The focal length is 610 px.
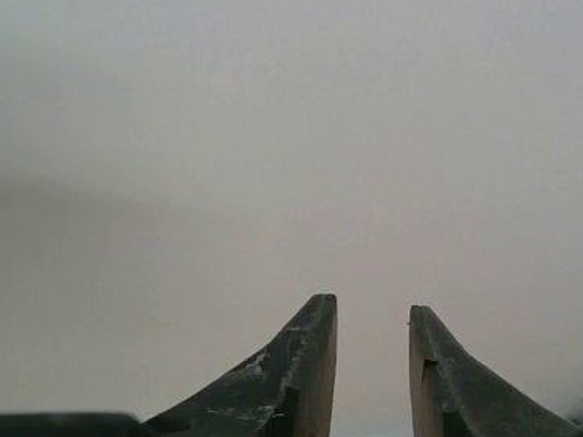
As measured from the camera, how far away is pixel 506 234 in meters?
0.493

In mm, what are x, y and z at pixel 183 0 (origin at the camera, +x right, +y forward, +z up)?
(-48, 288, 100)

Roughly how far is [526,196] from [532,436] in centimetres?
43.6

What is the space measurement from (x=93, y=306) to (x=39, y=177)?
0.323 ft

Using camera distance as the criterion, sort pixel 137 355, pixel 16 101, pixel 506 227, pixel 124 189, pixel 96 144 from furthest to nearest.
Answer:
pixel 506 227, pixel 137 355, pixel 124 189, pixel 96 144, pixel 16 101

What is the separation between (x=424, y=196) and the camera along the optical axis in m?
0.427

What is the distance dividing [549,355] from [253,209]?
473 millimetres

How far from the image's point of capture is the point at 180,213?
36.4cm

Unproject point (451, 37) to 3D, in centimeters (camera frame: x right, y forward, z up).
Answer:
(9.4, 35.0, 10.6)

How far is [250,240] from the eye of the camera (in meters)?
0.396

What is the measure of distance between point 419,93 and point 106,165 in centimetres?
18.4

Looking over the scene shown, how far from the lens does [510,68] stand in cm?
38.0

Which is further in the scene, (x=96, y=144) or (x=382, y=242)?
(x=382, y=242)

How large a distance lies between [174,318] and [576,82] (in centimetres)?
32.2

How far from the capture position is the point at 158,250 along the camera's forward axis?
1.231ft

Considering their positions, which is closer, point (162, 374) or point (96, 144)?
point (96, 144)

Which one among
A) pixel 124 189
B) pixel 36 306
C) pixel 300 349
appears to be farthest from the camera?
pixel 36 306

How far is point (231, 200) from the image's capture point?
1.216 ft

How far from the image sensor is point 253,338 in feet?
1.508

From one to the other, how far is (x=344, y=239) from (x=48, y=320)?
0.193 metres

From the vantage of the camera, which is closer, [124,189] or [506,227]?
[124,189]

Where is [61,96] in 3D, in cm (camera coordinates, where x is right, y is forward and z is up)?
(-10.6, 29.8, 5.6)

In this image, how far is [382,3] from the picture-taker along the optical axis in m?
0.322
